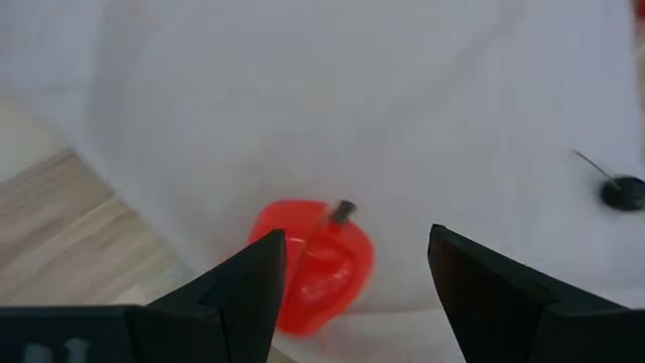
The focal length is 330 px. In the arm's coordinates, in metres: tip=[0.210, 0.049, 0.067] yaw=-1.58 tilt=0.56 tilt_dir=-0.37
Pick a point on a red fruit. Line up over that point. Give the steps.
Red fruit: at (313, 264)
Going straight down, the gripper lands at: (330, 240)
Error right in the image ≈ -0.007 m
Error up in the image ≈ -0.011 m
Image right, in the arm's axes = (cos(yaw), sin(yaw)) = (cos(-1.58), sin(-1.58)) = (-0.009, -1.000)
Image up, in the arm's axes = (-sin(yaw), cos(yaw)) = (1.000, -0.009)
Move = error right * image right + error up * image up = -0.007 * (-0.009, -1.000) + (-0.011) * (1.000, -0.009) = (-0.011, 0.007) m
Goal = tip + move = (0.210, 0.049) + (-0.011, 0.007) = (0.199, 0.056) m
Distance to move = sqrt((-0.011)^2 + 0.007^2) = 0.013 m
Lined up before moving (within 0.02 m)? 0.013 < 0.02, so yes
